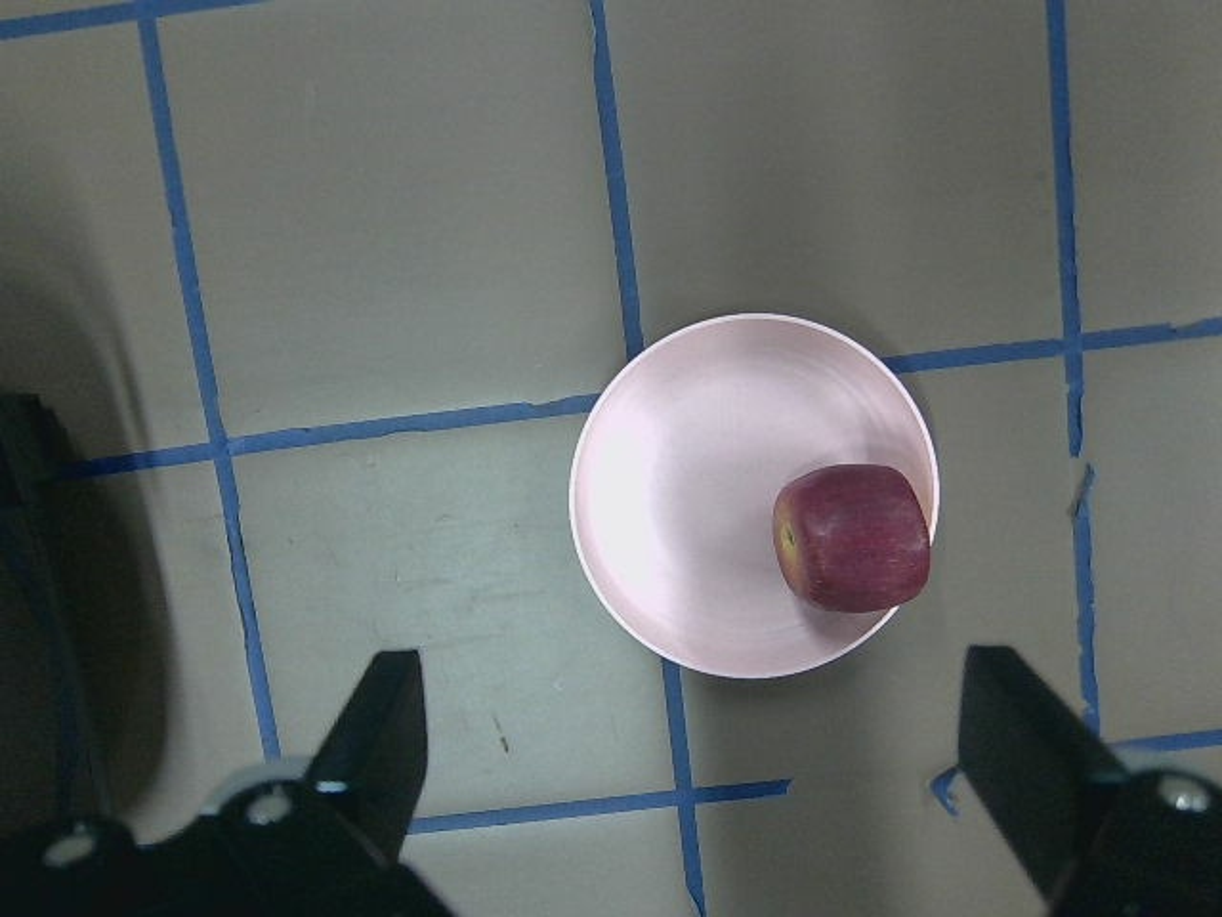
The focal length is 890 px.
(1) For my lab report, what is the width of the apple? Reply in plain English.
Solution: Somewhere near 3.1 inches.
(2) How far are the apple seen at (850, 533) and the plate seen at (736, 405) from each other? Reply in plain English.
Solution: I'd say 4.0 inches.
